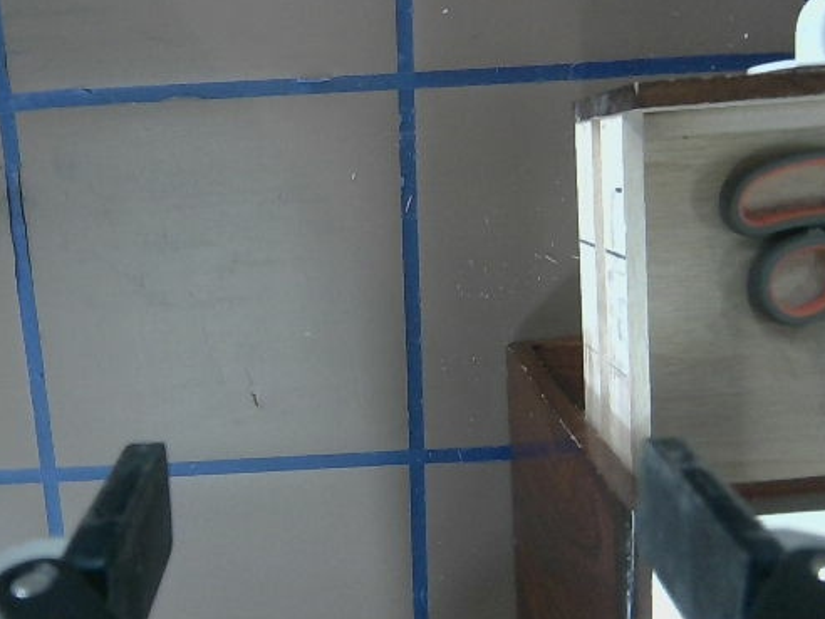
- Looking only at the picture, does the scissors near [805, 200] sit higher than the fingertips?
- Yes.
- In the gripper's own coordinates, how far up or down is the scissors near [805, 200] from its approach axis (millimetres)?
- The up/down offset of the scissors near [805, 200] from the tool axis, in the gripper's frame, is 23 mm up.
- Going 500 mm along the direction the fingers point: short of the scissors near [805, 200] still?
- no
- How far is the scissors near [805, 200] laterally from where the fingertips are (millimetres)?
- For the scissors near [805, 200]: 193 mm to the right.
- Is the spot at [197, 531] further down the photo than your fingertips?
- Yes.
